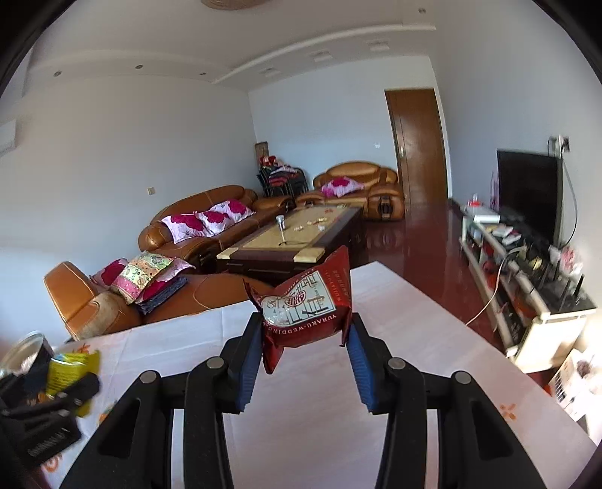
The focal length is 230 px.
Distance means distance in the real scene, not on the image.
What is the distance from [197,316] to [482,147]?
287.8 cm

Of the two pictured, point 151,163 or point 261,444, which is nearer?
point 261,444

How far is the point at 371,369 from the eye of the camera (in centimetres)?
7.2

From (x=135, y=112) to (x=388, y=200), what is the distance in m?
3.516

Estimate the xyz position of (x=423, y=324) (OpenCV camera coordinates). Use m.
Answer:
(0.136, 0.073, 0.229)

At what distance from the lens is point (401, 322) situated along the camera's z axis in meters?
0.242

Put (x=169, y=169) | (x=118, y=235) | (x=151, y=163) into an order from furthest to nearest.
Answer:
1. (x=169, y=169)
2. (x=151, y=163)
3. (x=118, y=235)

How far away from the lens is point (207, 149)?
3.087 meters

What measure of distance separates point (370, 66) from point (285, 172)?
8.261ft

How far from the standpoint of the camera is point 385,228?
283.6 cm

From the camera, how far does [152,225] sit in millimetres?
2177

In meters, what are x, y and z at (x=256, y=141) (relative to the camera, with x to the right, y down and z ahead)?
(-0.929, -2.352, 4.136)

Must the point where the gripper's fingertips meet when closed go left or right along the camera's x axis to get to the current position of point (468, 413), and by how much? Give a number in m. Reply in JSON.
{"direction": "right", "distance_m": 0.048}

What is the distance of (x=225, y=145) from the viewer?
11.236ft

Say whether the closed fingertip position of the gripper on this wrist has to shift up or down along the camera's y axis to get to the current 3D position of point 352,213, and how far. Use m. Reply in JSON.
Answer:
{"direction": "up", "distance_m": 0.436}

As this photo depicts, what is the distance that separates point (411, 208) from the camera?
3473mm

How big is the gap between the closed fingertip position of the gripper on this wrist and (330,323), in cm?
2.4

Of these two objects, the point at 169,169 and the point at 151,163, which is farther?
the point at 169,169

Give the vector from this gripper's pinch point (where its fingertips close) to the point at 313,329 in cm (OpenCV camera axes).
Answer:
(0.4, -0.3, -2.1)

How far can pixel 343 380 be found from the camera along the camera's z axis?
0.189 m

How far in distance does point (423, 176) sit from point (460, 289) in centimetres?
272.1

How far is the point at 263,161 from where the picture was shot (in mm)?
3852

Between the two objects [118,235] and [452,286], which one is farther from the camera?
[118,235]

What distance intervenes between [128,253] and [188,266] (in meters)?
1.451

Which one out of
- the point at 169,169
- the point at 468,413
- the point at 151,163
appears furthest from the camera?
the point at 169,169

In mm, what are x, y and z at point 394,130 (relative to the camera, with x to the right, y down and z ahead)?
(1536, -2162, 3236)

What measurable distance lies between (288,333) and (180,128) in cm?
356.4
